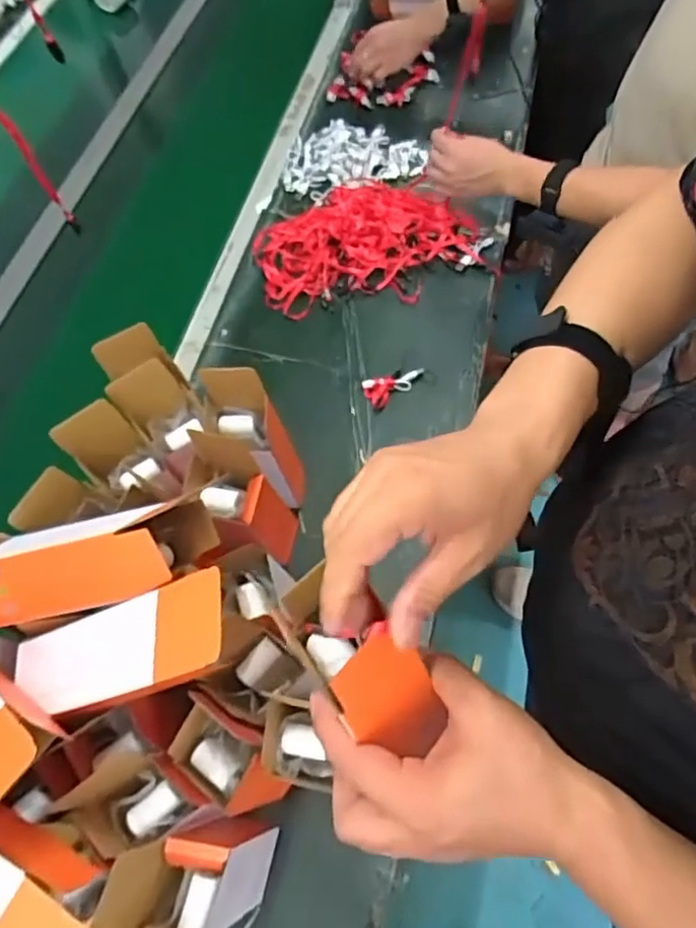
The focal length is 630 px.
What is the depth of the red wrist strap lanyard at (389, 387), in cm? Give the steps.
Edge pixels: (361, 388), (425, 371)
Actual size ≈ 9.4 cm
Size in pixels = √((425 - 361)² + (388 - 371)²) = 66 px
Distance = focal length · actual size / size in pixels = 630 · 9.4 / 66 = 89.7 cm
